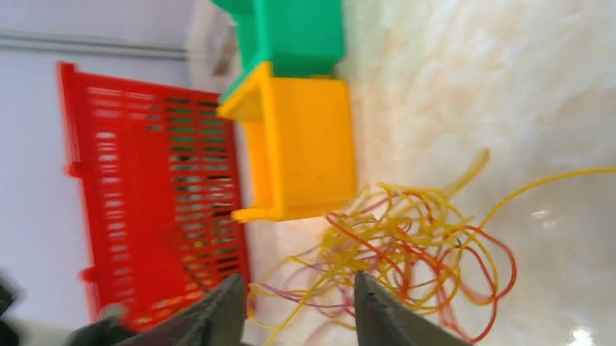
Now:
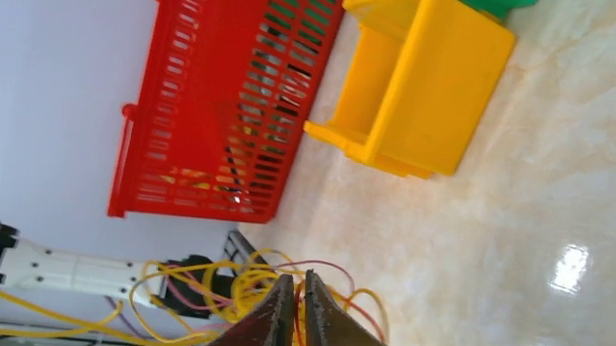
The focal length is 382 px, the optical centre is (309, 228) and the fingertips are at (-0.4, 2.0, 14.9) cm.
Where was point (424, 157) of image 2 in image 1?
[328, 193]
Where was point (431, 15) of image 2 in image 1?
[274, 95]
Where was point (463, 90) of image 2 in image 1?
[327, 133]
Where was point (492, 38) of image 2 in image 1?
[328, 89]
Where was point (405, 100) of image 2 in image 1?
[286, 159]
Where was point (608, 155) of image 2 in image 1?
[435, 128]
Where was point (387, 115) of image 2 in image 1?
[278, 176]
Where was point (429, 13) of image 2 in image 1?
[271, 94]
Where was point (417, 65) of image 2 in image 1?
[282, 131]
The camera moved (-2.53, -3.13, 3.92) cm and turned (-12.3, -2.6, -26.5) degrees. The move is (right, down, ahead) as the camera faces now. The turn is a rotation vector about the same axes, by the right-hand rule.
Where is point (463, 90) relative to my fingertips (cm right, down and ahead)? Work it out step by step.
In image 1: (327, 133)
Lens distortion: small
Corrected for the turn = (327, 133) rotated by (12.3, 2.6, 26.5) degrees = (410, 66)
Shift in x = 410 - 463 = -53 px
Pixels from centre = 410 - 309 = 101 px
Depth = (focal length * move right - pixels from centre * move ahead) / shift = (382 * (-2.53) - 101 * 3.92) / (-53) = (-966.46 - 395.92) / (-53) = -1362.38 / (-53) = 25.7 cm
Right of the camera ≈ 10.5 cm
Down from the camera ≈ -9.4 cm
From the fingertips = (right, down, depth) - fingertips = (10.5, -9.4, 25.7) - (-0.4, 2.0, 14.9) = (10.9, -11.4, 10.8) cm
If I closed now, would that point be between the fingertips? no
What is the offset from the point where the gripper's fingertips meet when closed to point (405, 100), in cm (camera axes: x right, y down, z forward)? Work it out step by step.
In image 1: (286, 159)
Lens distortion: small
Corrected for the turn = (286, 159) rotated by (12.3, 2.6, 26.5) degrees = (357, 73)
Shift in x = 357 - 405 = -48 px
Pixels from centre = 357 - 309 = 48 px
Depth = (focal length * move right - pixels from centre * move ahead) / shift = (382 * (-2.53) - 48 * 3.92) / (-48) = (-966.46 - 188.16) / (-48) = -1154.62 / (-48) = 24.1 cm
Right of the camera = (x - centre x) * depth / focal length = (405 - 309) * 24.1 / 382 = 6.1 cm
Down from the camera = (y - centre y) * depth / focal length = (100 - 228) * 24.1 / 382 = -8.1 cm
From the fingertips = (right, down, depth) - fingertips = (6.1, -8.1, 24.1) - (-0.4, 2.0, 14.9) = (6.5, -10.1, 9.2) cm
If I closed now, would that point be between the fingertips? no
